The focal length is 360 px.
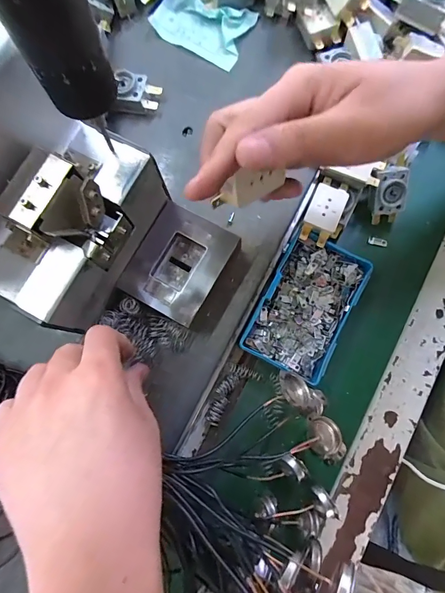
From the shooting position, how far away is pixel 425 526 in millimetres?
317

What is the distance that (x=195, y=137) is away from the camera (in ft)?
1.061

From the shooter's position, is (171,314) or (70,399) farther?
(171,314)

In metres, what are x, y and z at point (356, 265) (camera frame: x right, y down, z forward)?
(0.114, -0.027, 0.306)

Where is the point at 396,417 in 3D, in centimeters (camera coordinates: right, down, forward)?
(14.5, 10.1, 29.9)

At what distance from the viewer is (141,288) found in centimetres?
27.2

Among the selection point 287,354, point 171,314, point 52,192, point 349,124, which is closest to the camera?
point 349,124

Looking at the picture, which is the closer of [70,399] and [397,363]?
[70,399]

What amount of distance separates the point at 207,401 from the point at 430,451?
0.196 m

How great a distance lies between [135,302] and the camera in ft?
0.899

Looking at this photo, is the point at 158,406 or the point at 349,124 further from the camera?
the point at 158,406

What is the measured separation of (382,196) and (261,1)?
0.708 ft

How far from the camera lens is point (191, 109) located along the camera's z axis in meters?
0.325

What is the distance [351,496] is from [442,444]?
0.293 feet

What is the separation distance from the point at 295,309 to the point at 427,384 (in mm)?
127

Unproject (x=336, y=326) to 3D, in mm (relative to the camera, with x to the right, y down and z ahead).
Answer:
(96, 25, 300)

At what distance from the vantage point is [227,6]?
1.078ft

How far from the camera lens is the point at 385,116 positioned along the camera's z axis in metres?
0.173

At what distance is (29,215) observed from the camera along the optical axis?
0.657 feet

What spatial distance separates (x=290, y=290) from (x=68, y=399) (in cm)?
20.0

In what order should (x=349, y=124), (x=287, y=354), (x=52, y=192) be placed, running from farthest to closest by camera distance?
(x=287, y=354) > (x=52, y=192) > (x=349, y=124)

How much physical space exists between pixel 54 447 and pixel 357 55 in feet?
1.182

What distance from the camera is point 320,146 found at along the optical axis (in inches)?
6.84
